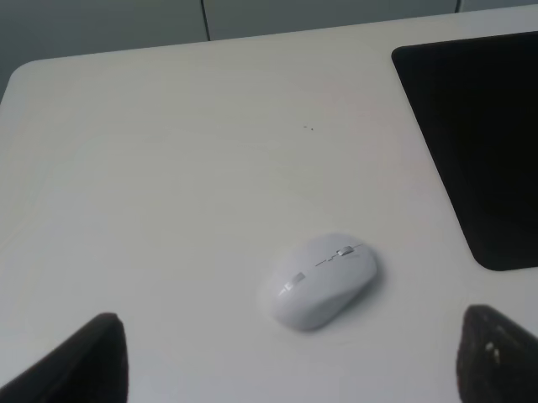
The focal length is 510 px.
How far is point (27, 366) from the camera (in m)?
0.391
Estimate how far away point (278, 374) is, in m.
0.378
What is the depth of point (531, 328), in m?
0.393
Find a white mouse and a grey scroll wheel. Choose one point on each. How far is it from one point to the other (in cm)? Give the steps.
White mouse: at (325, 272), depth ≈ 40.0 cm
Grey scroll wheel: at (346, 249), depth ≈ 41.8 cm
Difference in the image plane ≈ 2.5 cm
Depth difference = 41.8 − 40.0 = 1.8 cm
Straight-line distance = √(difference in the image plane² + depth difference²) = √(2.5² + 1.8²) = 3.1 cm
